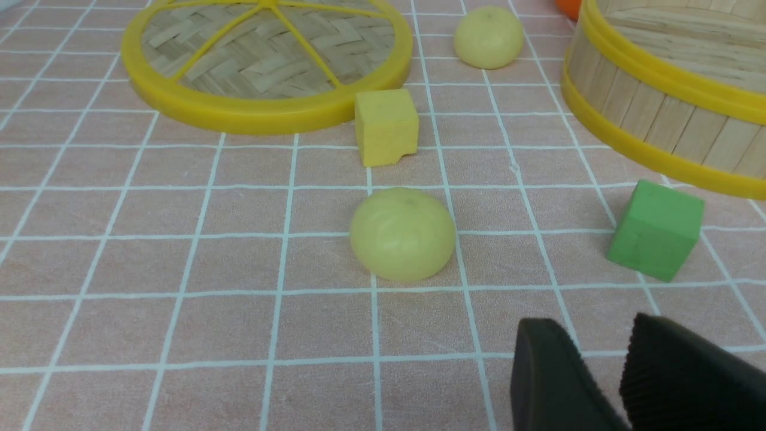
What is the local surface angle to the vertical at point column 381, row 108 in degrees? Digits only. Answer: 89
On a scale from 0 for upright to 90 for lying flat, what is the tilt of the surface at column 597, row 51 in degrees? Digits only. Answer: 2
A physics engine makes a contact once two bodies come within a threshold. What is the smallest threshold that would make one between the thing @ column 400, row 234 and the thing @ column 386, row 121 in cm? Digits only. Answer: 6.0
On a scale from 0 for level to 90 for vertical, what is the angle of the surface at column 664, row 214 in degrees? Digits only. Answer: 6
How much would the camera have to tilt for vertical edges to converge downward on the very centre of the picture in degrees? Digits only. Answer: 45
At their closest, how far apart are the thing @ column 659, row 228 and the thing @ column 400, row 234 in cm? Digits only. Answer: 9.0
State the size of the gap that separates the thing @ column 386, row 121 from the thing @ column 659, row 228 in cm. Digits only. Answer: 12.6
